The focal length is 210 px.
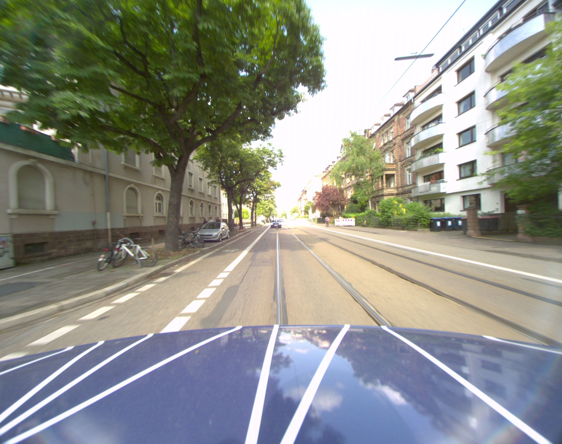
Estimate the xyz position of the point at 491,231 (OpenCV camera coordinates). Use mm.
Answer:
(12291, 564, 12515)

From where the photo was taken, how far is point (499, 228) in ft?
41.1

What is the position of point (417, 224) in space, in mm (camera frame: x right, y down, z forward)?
(11044, 181, 17178)

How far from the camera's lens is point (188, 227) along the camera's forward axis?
68.5 feet

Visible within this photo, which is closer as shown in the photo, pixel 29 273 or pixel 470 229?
pixel 29 273

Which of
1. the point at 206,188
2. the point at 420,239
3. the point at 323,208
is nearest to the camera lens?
the point at 420,239

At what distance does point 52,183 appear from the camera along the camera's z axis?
826 centimetres

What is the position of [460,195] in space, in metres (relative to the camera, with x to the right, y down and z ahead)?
(16.50, -2.45, 19.68)

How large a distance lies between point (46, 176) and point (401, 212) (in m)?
23.8

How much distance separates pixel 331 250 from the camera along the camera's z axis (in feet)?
32.9

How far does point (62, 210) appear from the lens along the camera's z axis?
862 cm

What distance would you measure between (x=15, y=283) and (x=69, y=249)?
368cm

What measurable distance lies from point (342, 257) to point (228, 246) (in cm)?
784

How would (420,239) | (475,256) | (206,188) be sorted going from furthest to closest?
(206,188)
(420,239)
(475,256)

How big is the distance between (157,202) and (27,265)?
8.76 m

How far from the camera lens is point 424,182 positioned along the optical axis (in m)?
24.5

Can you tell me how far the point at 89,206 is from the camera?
388 inches

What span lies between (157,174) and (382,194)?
27767 millimetres

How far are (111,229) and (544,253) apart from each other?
19.0 m

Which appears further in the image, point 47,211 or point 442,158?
point 442,158

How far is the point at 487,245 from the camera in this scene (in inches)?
393

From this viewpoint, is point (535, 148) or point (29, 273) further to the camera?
point (535, 148)

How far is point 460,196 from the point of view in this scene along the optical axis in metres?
19.7
